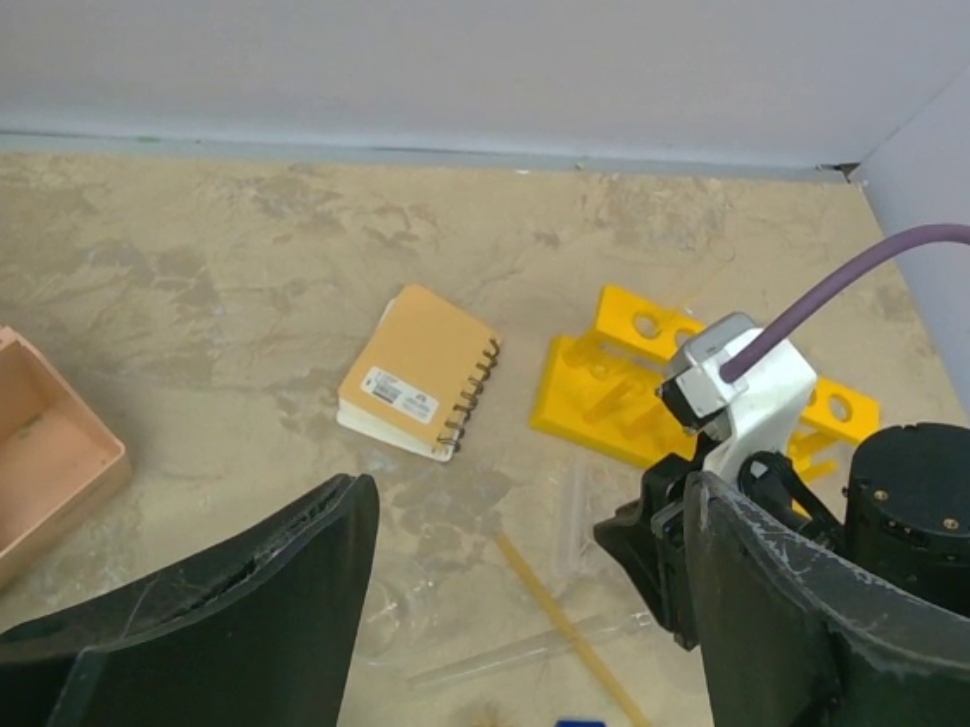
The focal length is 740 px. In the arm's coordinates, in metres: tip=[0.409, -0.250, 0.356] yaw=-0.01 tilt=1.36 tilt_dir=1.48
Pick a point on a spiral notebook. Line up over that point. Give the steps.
Spiral notebook: pixel (411, 387)
Going straight down, the gripper lands at: (327, 677)
Gap right in the picture ≈ 0.024 m
Gap up in the picture ≈ 0.180 m
Picture right, in the arm's axes = (cos(yaw), sin(yaw)) = (cos(-0.01), sin(-0.01)) = (1.000, -0.010)
Picture up, in the arm's axes = (-sin(yaw), cos(yaw)) = (0.010, 1.000)
Move = gap right * picture right + gap up * picture up = 0.024 * (1.000, -0.010) + 0.180 * (0.010, 1.000) = (0.026, 0.180) m
New position = tip + move = (0.409, -0.250) + (0.026, 0.180) = (0.435, -0.070) m
Length of the move = sqrt(0.026^2 + 0.180^2) = 0.182 m
Lined up to begin with (within 0.02 m)? 0.182 >= 0.02, so no
